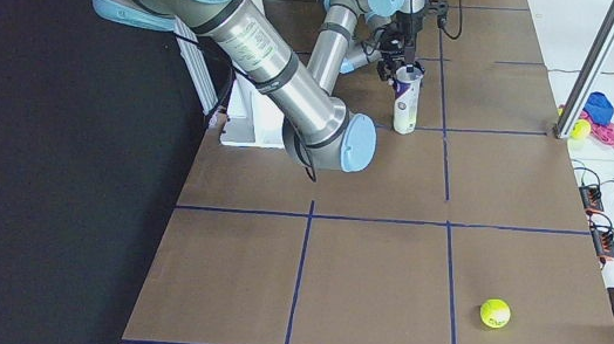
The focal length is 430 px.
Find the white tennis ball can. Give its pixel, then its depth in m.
(407, 80), 1.322 m
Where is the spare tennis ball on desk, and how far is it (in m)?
(581, 129), 1.545 m
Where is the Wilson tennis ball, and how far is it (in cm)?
(495, 312), 101.9 cm
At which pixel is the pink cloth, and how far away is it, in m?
(609, 133), 1.573 m
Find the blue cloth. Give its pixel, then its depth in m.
(598, 105), 1.671 m
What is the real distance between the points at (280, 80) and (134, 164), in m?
0.665
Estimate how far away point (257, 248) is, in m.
1.187
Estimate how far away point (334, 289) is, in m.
1.118
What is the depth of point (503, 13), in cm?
189.7
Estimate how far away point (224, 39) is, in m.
0.661
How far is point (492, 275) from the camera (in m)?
1.144
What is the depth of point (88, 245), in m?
1.024
